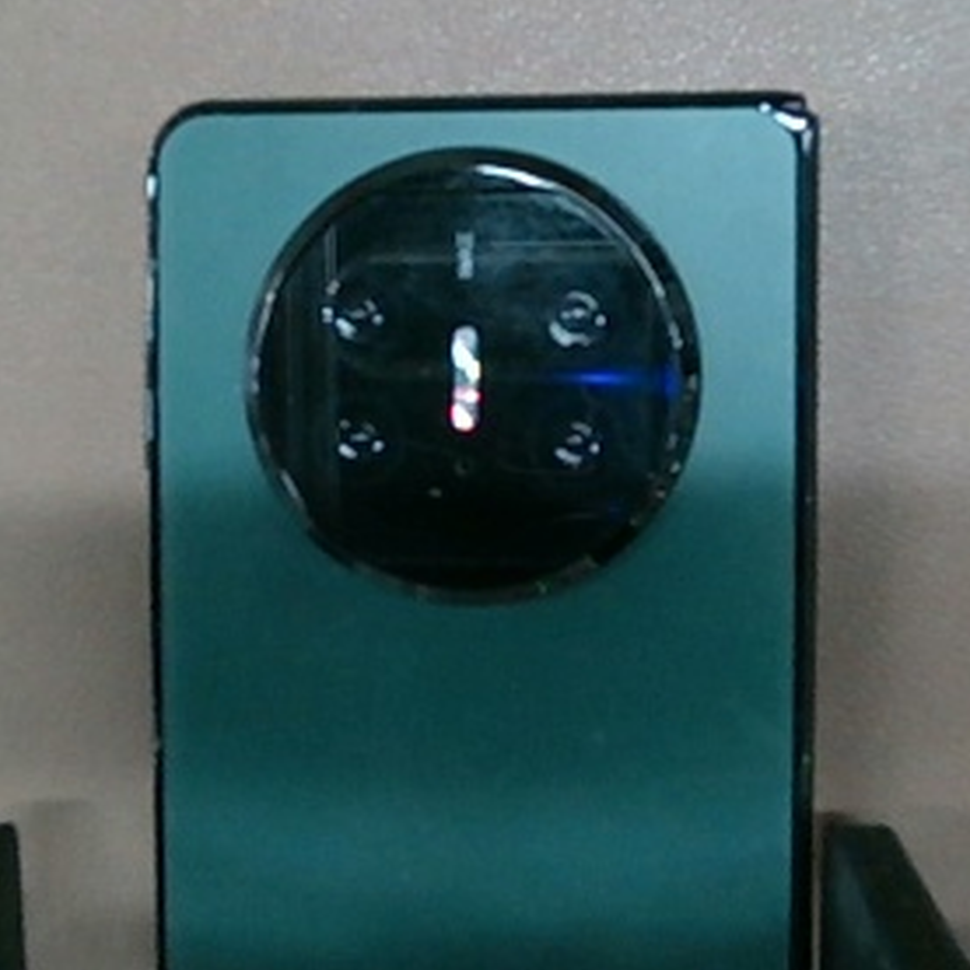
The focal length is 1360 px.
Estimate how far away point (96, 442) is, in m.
0.16
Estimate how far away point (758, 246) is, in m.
0.14
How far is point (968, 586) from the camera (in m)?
0.15
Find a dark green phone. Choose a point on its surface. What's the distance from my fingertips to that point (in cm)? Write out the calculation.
Where the fingertips would meet: at (423, 857), depth: about 16.4 cm
Dark green phone: at (481, 649), depth: about 14.0 cm
Ahead = object depth - fingertip depth = 14.0 - 16.4 = -2.4 cm
Right of the fingertips: about 0.8 cm
Down from the fingertips: about -3.1 cm
Straight-line distance = sqrt(ahead^2 + right^2 + down^2) = sqrt((-2.4)^2 + 0.8^2 + (-3.1)^2) = 4.0 cm
